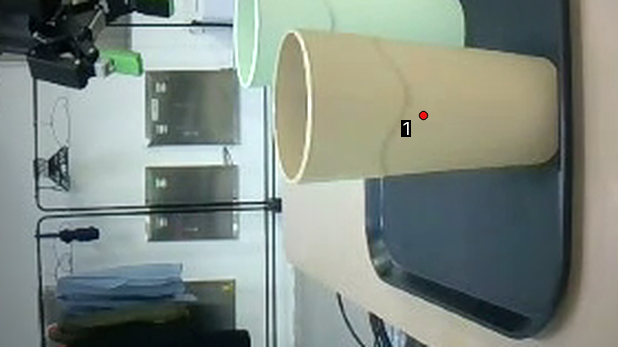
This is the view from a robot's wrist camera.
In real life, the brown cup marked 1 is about 0.17 meters long.
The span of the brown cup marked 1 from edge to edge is 0.07 meters.
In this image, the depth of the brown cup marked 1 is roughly 0.41 meters.
